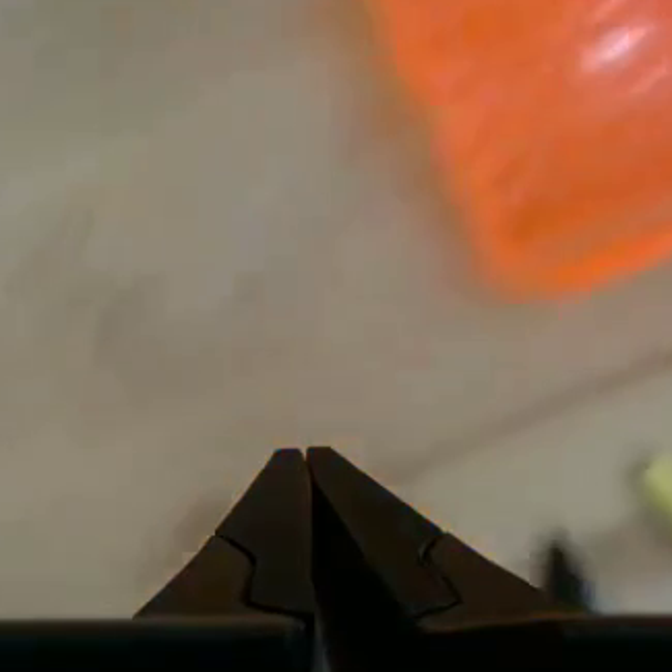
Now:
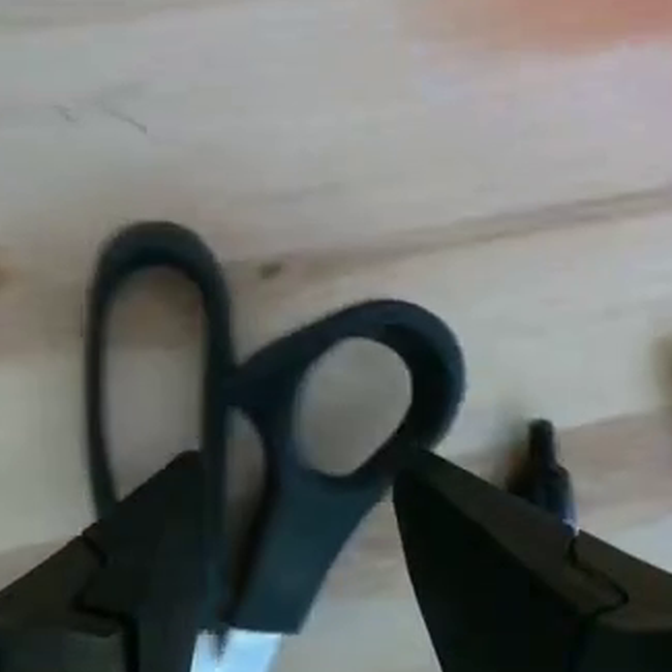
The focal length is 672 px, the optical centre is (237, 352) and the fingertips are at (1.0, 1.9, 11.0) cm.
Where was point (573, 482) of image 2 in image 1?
[592, 568]
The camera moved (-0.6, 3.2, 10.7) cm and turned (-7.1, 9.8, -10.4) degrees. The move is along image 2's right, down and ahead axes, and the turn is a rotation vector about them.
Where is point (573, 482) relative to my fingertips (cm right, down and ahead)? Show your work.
Match in image 1: (592, 568)
Lens distortion: small
With the camera's turn undone = (592, 568) rotated by (7.1, -9.8, 10.4) degrees = (415, 513)
Shift in x = 415 - 573 = -158 px
Pixels from centre = 415 - 237 = 178 px
Depth = (focal length * move right - pixels from centre * move ahead) / shift = (672 * (-0.6) - 178 * 10.7) / (-158) = (-403.2 - 1904.6) / (-158) = -2307.8 / (-158) = 14.6 cm
Right of the camera = (x - centre x) * depth / focal length = (573 - 237) * 14.6 / 672 = 7.3 cm
Down from the camera = (y - centre y) * depth / focal length = (482 - 352) * 14.6 / 672 = 2.8 cm
Offset = (right, down, depth) - fingertips = (7.3, 2.8, 14.6) - (1.0, 1.9, 11.0) = (6.3, 0.9, 3.6) cm
Between the fingers? no
